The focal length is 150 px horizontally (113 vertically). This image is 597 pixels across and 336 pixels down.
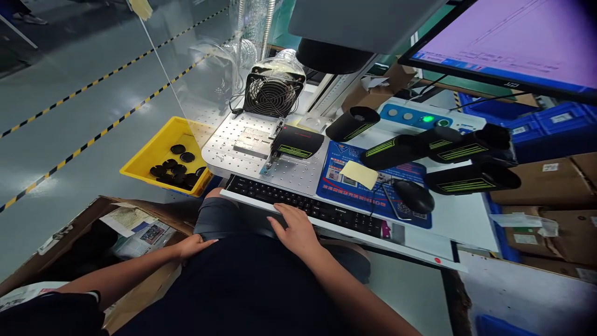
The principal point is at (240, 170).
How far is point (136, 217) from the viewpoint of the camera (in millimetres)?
513

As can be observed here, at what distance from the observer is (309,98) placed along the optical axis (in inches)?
21.85

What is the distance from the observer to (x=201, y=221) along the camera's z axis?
0.56 m

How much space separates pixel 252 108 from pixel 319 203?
0.45 m

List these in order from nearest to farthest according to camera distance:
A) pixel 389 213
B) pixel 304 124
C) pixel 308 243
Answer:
pixel 308 243
pixel 389 213
pixel 304 124

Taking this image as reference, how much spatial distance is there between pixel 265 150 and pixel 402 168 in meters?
0.45

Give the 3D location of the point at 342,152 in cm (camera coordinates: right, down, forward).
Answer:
(32.1, -7.5, 46.8)

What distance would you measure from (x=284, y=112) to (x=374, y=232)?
54.3 cm

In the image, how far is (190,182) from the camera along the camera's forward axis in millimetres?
774

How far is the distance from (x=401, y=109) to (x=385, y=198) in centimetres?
41.2

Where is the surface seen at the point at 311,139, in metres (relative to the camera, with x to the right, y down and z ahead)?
(0.166, -0.096, 0.344)

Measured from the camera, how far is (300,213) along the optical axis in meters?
0.35

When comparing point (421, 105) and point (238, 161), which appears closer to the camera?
point (238, 161)

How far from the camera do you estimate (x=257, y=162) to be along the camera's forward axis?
421 mm

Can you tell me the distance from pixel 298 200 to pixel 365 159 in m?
0.27

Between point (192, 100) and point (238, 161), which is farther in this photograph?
point (192, 100)

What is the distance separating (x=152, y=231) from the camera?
70.9cm

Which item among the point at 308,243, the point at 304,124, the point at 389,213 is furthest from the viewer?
the point at 304,124

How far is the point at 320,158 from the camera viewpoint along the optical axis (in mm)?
446

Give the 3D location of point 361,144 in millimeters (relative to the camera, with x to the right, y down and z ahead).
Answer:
(401, -112, 491)

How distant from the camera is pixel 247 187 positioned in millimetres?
445

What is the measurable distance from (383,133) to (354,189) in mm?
318

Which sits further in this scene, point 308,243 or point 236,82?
point 236,82
